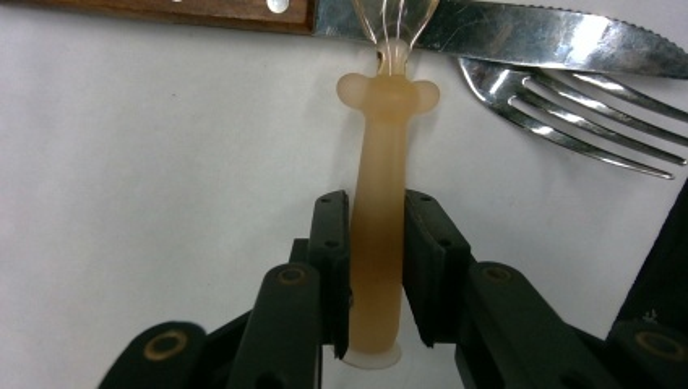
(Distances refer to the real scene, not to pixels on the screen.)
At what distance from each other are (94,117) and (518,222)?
0.133 meters

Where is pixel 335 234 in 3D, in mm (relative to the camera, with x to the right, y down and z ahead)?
(-2, 8, 75)

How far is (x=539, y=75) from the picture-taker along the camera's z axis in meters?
0.097

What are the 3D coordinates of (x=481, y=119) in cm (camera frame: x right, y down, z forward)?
(4.0, -2.2, 10.3)

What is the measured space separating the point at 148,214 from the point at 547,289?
0.415 feet

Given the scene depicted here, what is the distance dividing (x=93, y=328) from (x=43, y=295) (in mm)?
19

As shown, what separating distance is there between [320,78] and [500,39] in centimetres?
5.1

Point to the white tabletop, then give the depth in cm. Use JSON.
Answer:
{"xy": [161, 203], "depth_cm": 10.9}

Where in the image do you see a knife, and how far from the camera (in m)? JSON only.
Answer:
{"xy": [503, 33], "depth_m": 0.094}

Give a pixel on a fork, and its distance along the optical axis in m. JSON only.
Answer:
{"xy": [568, 114], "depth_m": 0.099}

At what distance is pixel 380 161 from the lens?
8.2 centimetres

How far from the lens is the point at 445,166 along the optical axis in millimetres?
105

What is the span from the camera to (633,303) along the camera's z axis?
10.8 cm

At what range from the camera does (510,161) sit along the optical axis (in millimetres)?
104

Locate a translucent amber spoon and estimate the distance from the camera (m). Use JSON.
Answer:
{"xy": [378, 235], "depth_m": 0.083}

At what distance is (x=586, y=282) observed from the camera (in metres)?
0.107

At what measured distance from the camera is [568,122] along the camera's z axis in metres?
0.100

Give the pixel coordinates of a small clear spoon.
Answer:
(380, 203)

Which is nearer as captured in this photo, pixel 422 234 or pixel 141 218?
pixel 422 234

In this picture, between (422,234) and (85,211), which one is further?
(85,211)

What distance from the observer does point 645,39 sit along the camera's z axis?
9.3cm
